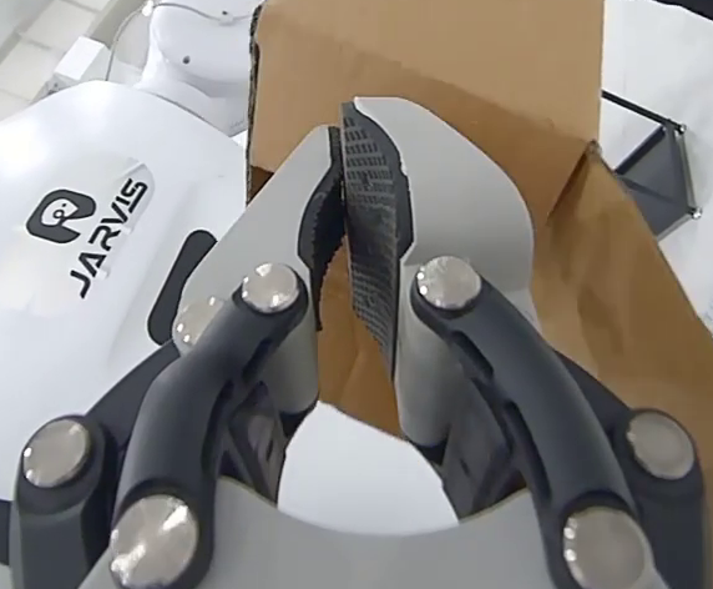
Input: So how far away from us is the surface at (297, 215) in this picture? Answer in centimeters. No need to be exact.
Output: About 10 cm.
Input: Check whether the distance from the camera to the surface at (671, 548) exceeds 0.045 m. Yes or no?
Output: Yes.
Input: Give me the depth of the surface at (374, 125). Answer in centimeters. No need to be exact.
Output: About 11 cm.
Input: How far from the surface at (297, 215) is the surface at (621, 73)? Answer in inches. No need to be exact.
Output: About 106 in.
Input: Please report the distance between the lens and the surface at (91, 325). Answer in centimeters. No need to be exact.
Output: About 33 cm.
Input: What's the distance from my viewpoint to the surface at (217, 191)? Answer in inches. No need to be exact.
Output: About 15 in.
